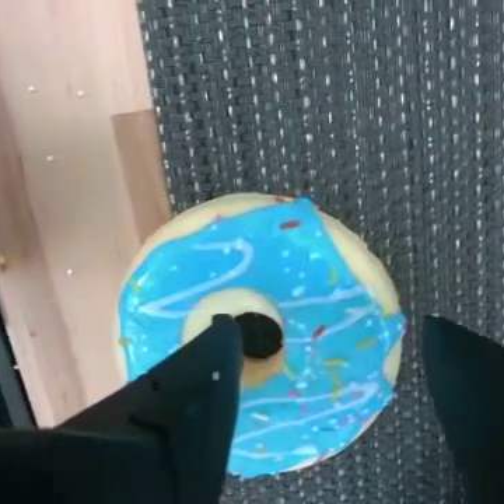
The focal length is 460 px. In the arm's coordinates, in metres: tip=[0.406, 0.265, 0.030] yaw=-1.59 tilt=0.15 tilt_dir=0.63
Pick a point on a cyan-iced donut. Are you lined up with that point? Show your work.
Cyan-iced donut: at (289, 303)
Spot straight below the gripper: (335, 332)
Gap right in the image ≈ -0.010 m
Gap up in the image ≈ 0.009 m
Image right, in the arm's axes = (cos(yaw), sin(yaw)) = (cos(-1.59), sin(-1.59)) = (-0.019, -1.000)
Image up, in the arm's axes = (-sin(yaw), cos(yaw)) = (1.000, -0.019)
Move = gap right · image right + gap up · image up = -0.010 · (-0.019, -1.000) + 0.009 · (1.000, -0.019) = (0.009, 0.010) m
Goal = tip + move = (0.406, 0.265) + (0.009, 0.010) = (0.415, 0.275) m
Length of the move = √(0.009² + 0.010²) = 0.013 m
Lined up (within 0.02 m)? 0.013 < 0.02, so yes
